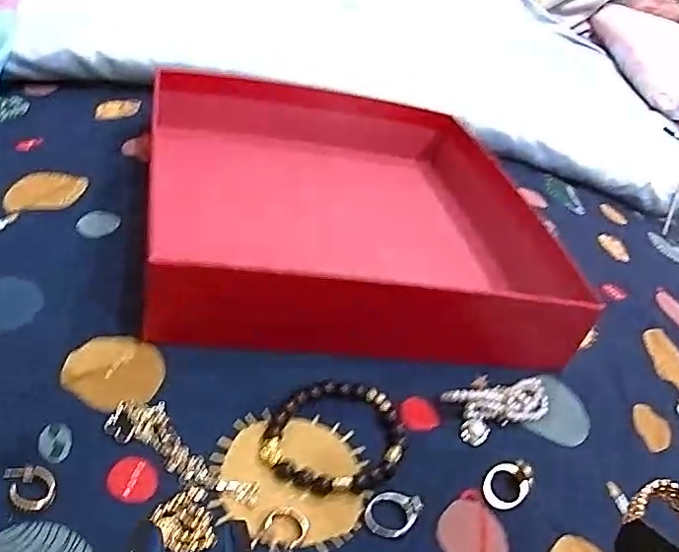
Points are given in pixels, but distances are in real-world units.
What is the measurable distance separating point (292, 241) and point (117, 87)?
252mm

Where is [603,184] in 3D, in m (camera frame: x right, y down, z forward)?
(0.291, -0.107, 0.616)

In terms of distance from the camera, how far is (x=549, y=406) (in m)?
0.322

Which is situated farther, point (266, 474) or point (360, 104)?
point (360, 104)

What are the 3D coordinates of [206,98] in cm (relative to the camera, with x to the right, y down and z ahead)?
(-9.4, -13.7, 44.0)

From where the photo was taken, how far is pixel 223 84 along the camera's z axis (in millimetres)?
438

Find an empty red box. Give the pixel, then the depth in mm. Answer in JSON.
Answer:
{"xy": [287, 214], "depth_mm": 390}

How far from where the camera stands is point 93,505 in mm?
199

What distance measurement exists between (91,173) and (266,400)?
20.9 centimetres

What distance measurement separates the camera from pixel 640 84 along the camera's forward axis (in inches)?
42.94

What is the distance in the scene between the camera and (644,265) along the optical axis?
0.527m

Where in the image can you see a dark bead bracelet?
(330, 442)

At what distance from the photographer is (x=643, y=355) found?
0.400 meters

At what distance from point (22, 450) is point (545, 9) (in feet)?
4.588

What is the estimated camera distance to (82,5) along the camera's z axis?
1.765 ft

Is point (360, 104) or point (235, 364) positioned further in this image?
point (360, 104)

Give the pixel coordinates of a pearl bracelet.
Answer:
(501,407)

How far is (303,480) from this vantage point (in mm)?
235

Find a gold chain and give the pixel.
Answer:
(180, 460)

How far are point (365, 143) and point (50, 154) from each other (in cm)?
24.6

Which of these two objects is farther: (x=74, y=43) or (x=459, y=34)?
(x=459, y=34)
